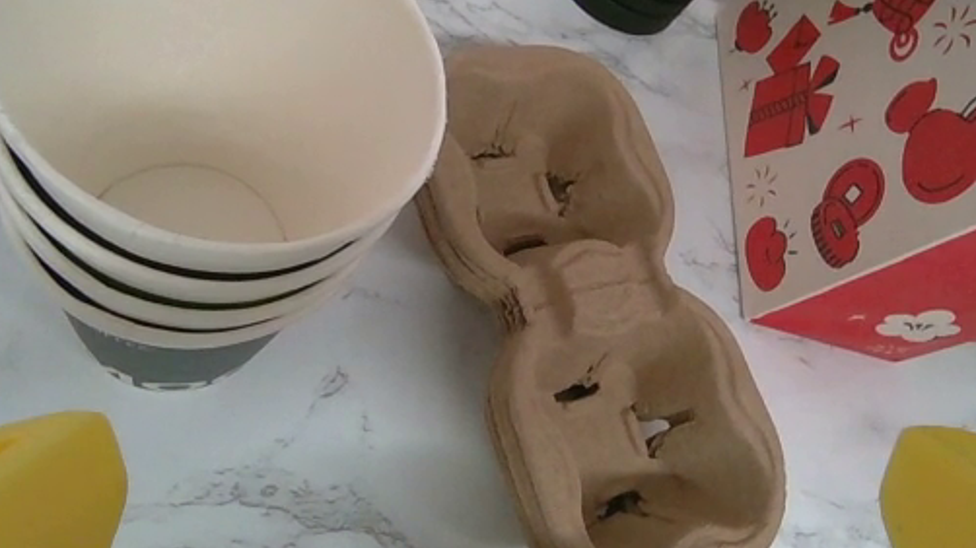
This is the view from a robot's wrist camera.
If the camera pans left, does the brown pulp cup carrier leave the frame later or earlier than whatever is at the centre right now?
earlier
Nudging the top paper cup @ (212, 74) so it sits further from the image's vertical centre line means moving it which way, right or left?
left
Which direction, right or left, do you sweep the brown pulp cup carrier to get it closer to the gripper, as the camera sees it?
left
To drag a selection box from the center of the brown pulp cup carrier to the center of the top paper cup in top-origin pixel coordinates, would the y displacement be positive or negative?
negative
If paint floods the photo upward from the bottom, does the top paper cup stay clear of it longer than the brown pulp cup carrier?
yes
